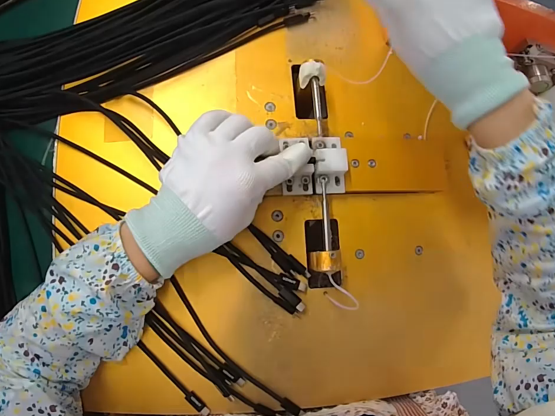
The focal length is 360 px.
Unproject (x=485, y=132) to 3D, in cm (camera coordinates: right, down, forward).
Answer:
(12.5, -4.9, 19.0)

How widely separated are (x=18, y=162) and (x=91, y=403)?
255 millimetres

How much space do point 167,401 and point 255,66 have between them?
0.325 metres

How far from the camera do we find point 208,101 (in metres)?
0.329

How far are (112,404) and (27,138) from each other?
0.922 ft

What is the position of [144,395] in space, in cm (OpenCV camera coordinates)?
(-12.0, 16.5, 27.6)

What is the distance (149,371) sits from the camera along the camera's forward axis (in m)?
0.281

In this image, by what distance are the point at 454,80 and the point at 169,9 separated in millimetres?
279

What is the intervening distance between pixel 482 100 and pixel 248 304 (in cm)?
24.1

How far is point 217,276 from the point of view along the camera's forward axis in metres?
0.305

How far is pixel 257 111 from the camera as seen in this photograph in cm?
33.0

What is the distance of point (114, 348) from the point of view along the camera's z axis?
10.53 inches

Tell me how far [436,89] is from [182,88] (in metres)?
0.234

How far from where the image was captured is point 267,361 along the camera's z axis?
29.7 centimetres

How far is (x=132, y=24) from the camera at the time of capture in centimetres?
31.2

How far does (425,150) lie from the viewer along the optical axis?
1.097ft

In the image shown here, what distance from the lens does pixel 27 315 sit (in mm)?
223

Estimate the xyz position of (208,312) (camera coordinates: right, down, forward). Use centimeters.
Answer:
(-6.0, 8.9, 30.0)
